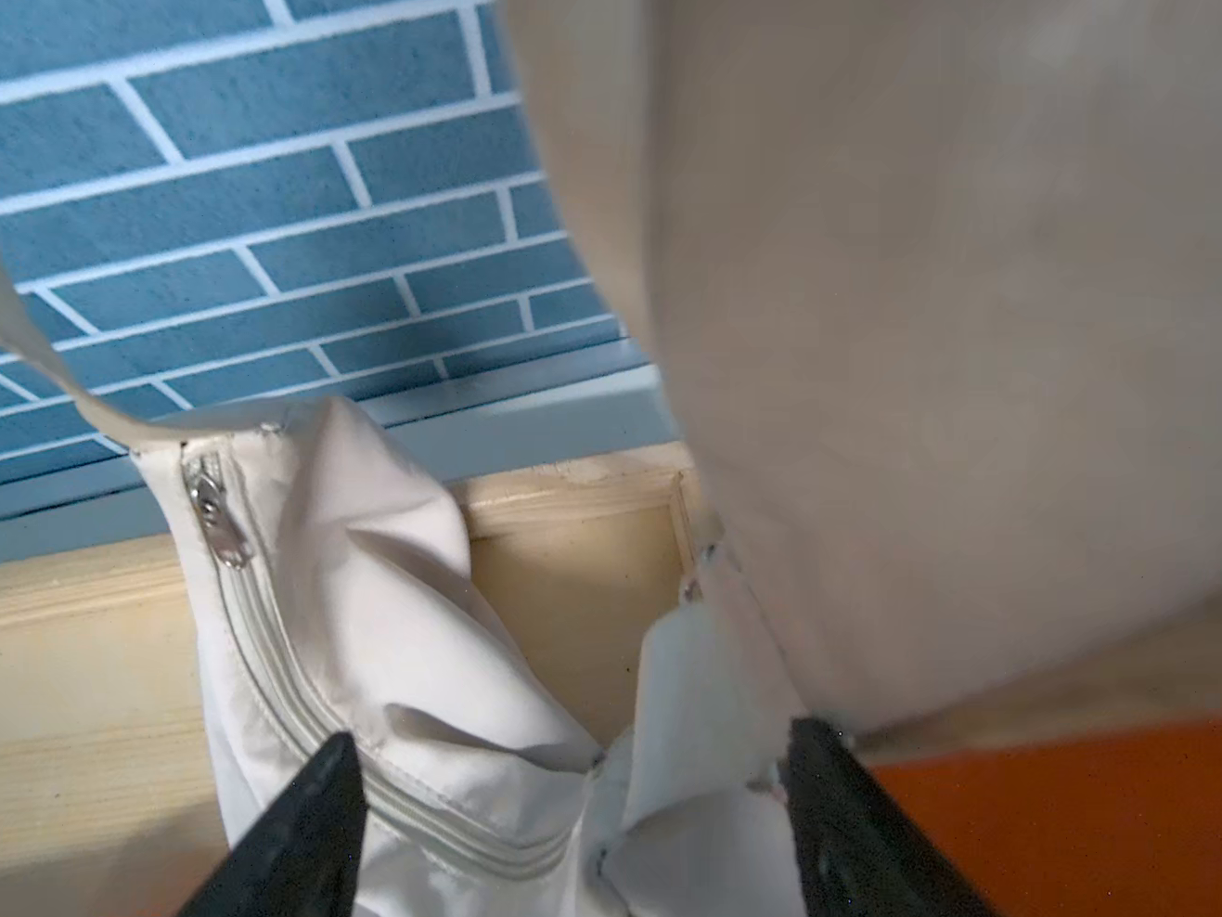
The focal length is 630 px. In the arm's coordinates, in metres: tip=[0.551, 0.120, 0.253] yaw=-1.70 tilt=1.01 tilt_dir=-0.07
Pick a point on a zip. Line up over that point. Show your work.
Zip: pixel (216, 511)
Spot straight below the gripper: (605, 783)
Gap right in the image ~ -0.106 m
Gap up in the image ~ 0.059 m
Image right, in the arm's axes = (cos(yaw), sin(yaw)) = (cos(-1.70), sin(-1.70)) = (-0.129, -0.992)
Image up, in the arm's axes = (-sin(yaw), cos(yaw)) = (0.992, -0.129)
Move = gap right * image right + gap up * image up = -0.106 * (-0.129, -0.992) + 0.059 * (0.992, -0.129) = (0.072, 0.098) m
New position = tip + move = (0.551, 0.120) + (0.072, 0.098) = (0.623, 0.218) m
Distance to move = sqrt(0.072**2 + 0.098**2) = 0.122 m
Lined up already (within 0.02 m)? 0.122 >= 0.02, so no
